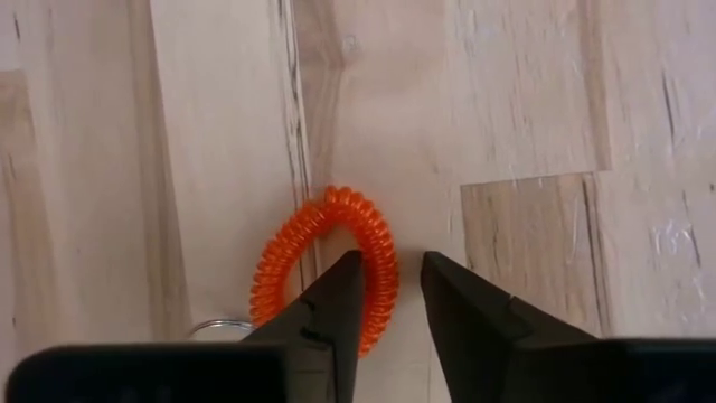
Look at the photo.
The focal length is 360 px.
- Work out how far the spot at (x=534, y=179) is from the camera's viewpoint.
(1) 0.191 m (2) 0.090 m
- (2)
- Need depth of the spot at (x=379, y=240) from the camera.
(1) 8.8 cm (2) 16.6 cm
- (1)
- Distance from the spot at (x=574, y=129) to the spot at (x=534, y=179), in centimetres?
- 1.6 cm
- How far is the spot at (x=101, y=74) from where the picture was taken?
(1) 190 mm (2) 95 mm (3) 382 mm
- (2)
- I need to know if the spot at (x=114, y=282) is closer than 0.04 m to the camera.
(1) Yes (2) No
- (2)
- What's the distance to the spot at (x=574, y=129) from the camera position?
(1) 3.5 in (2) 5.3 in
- (1)
